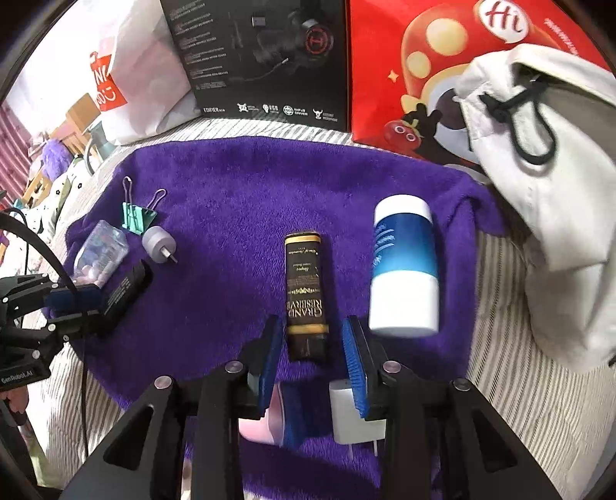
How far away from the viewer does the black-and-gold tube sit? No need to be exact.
5 inches.

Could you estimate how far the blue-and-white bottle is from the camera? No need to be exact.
4 inches.

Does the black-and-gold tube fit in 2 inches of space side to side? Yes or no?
Yes.

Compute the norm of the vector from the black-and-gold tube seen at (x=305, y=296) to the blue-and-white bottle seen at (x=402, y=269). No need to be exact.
2 inches.

